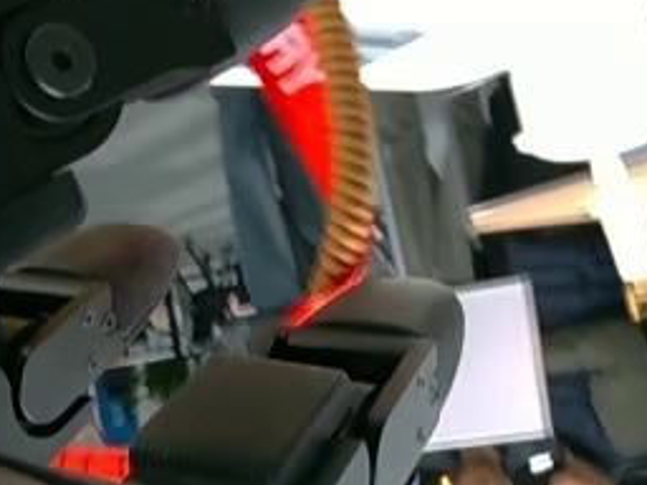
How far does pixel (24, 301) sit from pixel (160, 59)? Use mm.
Roughly 49 millimeters in a straight line.
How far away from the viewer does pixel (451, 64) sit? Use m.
Roughly 0.809 meters from the viewpoint.
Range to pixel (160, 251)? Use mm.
It's roughly 147 millimeters from the lens.
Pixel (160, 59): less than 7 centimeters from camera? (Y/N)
N.
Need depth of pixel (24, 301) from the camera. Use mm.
I'd say 127 millimeters.
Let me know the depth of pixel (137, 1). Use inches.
Close to 3.5 inches.
